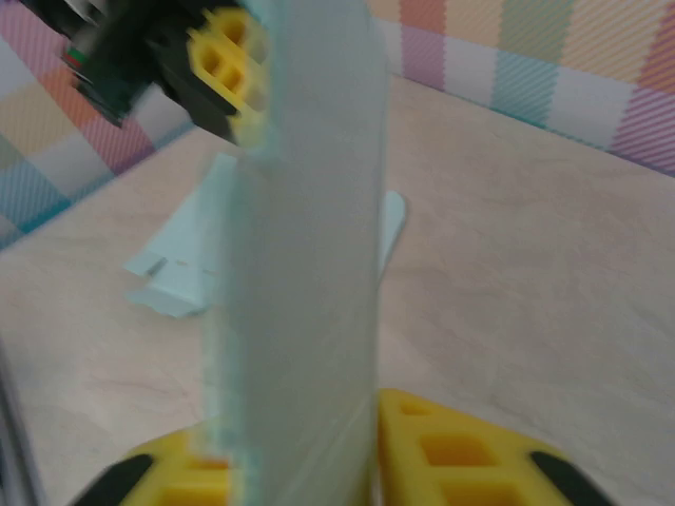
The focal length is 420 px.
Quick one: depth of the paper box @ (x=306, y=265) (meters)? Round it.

~0.06 m.

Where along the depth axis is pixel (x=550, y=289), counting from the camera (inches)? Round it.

~16 in.

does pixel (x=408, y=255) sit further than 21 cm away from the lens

Yes.

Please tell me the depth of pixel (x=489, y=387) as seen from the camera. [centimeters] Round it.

~37 cm.

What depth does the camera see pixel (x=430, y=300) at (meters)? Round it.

~0.43 m.

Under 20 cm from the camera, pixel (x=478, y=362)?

No.

